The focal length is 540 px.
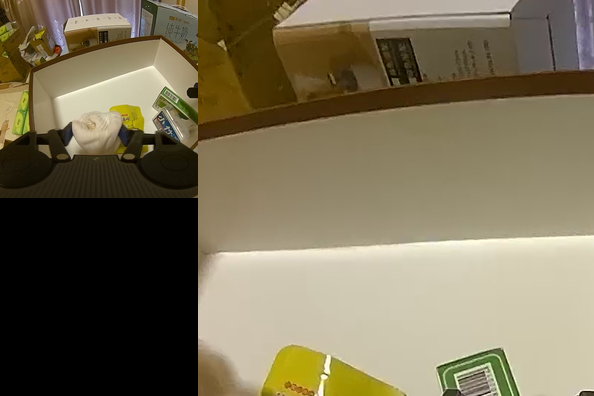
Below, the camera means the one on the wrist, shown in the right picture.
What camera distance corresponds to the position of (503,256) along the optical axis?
1.006ft

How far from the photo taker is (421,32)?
0.978 feet

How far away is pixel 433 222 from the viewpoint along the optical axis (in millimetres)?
319

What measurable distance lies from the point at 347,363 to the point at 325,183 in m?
0.10

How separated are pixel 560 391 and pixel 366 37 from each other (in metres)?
0.22

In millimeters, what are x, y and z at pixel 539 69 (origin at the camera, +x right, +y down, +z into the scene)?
(79, -75, 302)

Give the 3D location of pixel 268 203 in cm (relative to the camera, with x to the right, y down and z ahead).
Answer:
(-8.0, 0.2, 33.8)

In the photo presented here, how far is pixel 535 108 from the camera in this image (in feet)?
0.82

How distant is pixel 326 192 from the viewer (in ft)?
1.05

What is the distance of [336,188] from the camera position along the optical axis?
317 millimetres

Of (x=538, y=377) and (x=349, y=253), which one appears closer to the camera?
(x=538, y=377)

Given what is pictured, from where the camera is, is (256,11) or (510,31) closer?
(510,31)

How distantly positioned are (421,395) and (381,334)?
47mm

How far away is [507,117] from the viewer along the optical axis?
257 millimetres

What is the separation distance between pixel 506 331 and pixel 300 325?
0.12 m

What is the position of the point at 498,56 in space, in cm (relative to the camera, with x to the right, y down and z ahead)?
(5.2, -7.6, 28.5)

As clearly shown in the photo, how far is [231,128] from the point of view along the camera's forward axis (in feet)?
1.00

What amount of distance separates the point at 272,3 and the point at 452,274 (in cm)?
81.8

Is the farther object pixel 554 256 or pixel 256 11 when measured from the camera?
pixel 256 11

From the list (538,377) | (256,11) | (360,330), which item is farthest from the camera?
(256,11)

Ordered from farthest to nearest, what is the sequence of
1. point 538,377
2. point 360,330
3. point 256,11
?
point 256,11
point 360,330
point 538,377

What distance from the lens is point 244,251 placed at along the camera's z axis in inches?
14.88

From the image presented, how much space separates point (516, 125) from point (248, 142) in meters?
0.15
